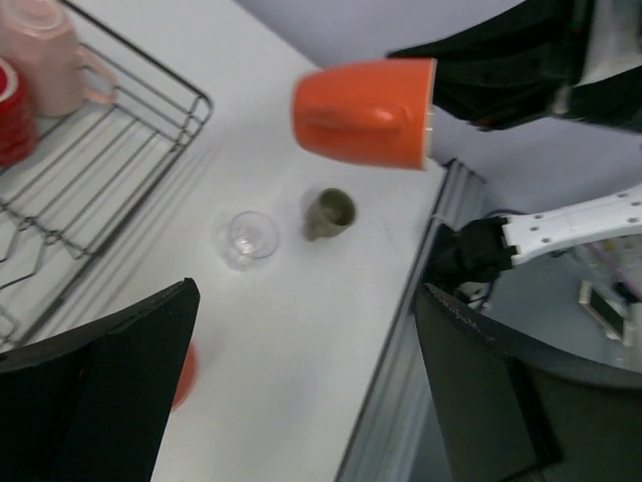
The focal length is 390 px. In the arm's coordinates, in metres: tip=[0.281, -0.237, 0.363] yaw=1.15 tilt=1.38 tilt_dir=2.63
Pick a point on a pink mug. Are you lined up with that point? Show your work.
Pink mug: at (43, 45)
Going straight down, the gripper lands at: (183, 390)
Offset right in the image ≈ -0.203 m
Offset up in the image ≈ 0.299 m
Image right, in the arm's axes = (cos(yaw), sin(yaw)) = (cos(1.15), sin(1.15)) = (0.408, 0.913)
Image up, in the arm's axes = (-sin(yaw), cos(yaw)) = (-0.913, 0.408)
Move = offset right * image right + offset up * image up = -0.203 * (0.408, 0.913) + 0.299 * (-0.913, 0.408) = (-0.356, -0.063) m
Target = tip + move = (0.281, -0.237) + (-0.356, -0.063) = (-0.075, -0.300) m
Length of the move = sqrt((-0.356)^2 + (-0.063)^2) = 0.362 m
Lined up (within 0.02 m)? 0.362 >= 0.02, so no
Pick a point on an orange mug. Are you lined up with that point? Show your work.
Orange mug: at (357, 112)
Going straight down, the gripper lands at: (183, 390)
Offset right in the image ≈ 0.053 m
Offset up in the image ≈ 0.153 m
Image right, in the arm's axes = (cos(yaw), sin(yaw)) = (cos(1.15), sin(1.15)) = (0.408, 0.913)
Image up, in the arm's axes = (-sin(yaw), cos(yaw)) = (-0.913, 0.408)
Move = offset right * image right + offset up * image up = 0.053 * (0.408, 0.913) + 0.153 * (-0.913, 0.408) = (-0.118, 0.111) m
Target = tip + move = (0.281, -0.237) + (-0.118, 0.111) = (0.163, -0.126) m
Length of the move = sqrt((-0.118)^2 + 0.111^2) = 0.162 m
Lined up (within 0.02 m)? 0.162 >= 0.02, so no
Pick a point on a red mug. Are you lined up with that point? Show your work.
Red mug: at (18, 135)
Going straight down, the gripper lands at: (183, 390)
Offset right in the image ≈ -0.215 m
Offset up in the image ≈ 0.231 m
Image right, in the arm's axes = (cos(yaw), sin(yaw)) = (cos(1.15), sin(1.15)) = (0.408, 0.913)
Image up, in the arm's axes = (-sin(yaw), cos(yaw)) = (-0.913, 0.408)
Move = offset right * image right + offset up * image up = -0.215 * (0.408, 0.913) + 0.231 * (-0.913, 0.408) = (-0.299, -0.102) m
Target = tip + move = (0.281, -0.237) + (-0.299, -0.102) = (-0.018, -0.339) m
Length of the move = sqrt((-0.299)^2 + (-0.102)^2) = 0.316 m
Lined up (within 0.02 m)? 0.316 >= 0.02, so no
